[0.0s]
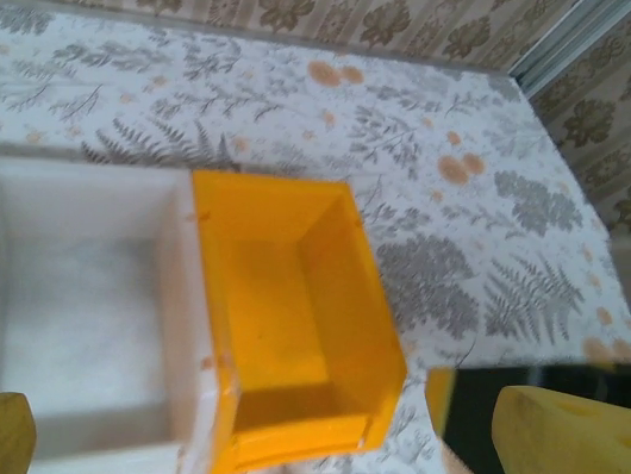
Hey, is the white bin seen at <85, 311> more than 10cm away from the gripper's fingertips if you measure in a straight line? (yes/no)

Yes

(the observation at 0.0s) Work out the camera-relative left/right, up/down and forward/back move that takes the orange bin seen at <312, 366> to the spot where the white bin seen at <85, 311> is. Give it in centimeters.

15.6cm to the left, 4.6cm up, 3.7cm back

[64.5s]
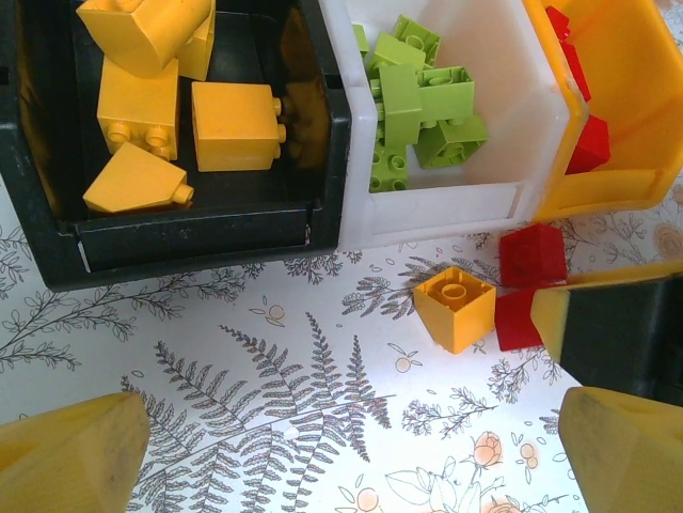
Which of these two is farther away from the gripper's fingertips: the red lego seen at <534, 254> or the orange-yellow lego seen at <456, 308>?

The red lego

